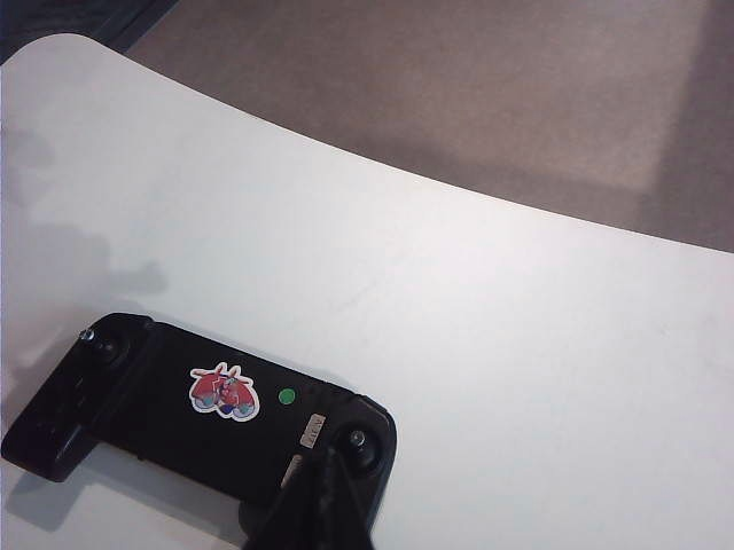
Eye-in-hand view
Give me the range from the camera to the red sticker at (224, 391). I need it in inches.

12.8 in.

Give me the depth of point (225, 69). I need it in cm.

162.3 cm.

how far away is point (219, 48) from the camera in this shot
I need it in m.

1.666 m.

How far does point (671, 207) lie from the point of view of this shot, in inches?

50.6 in.

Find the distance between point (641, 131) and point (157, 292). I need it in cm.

138.9 cm.

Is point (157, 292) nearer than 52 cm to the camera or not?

Yes.

